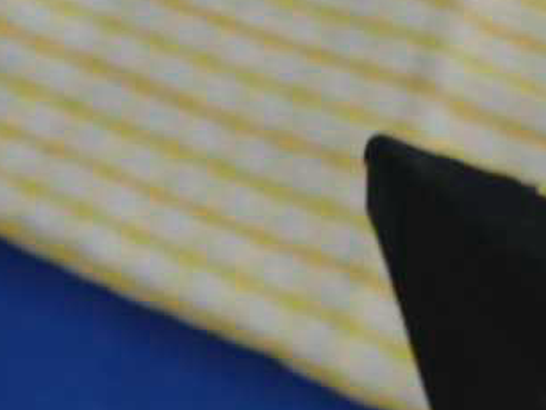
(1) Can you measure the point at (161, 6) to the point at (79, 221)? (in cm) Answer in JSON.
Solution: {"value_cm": 6.6}
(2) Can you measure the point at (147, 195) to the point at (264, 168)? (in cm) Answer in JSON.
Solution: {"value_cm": 3.1}
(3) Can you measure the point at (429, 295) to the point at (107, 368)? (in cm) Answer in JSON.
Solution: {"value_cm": 14.3}
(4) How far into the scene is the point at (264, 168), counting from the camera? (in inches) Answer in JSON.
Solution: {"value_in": 11.5}
